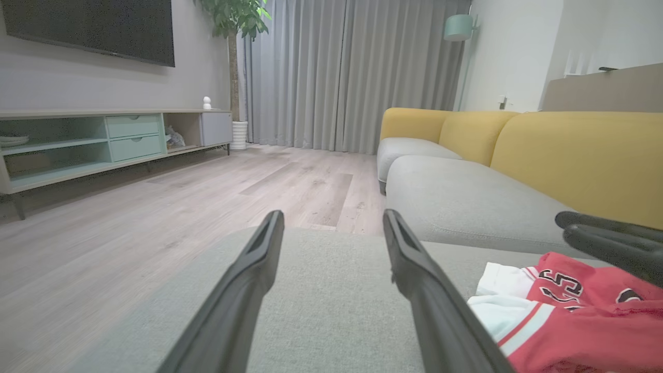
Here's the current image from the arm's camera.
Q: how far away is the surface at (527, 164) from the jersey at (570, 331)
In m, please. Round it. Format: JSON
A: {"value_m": 1.2}
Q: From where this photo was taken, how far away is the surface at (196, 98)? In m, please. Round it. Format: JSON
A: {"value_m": 2.7}
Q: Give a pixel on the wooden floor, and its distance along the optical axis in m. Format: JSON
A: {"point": [155, 207], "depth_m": 1.4}
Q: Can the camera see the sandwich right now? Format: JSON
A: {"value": false}
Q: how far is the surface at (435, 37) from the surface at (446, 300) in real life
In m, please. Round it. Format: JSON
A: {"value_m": 4.0}
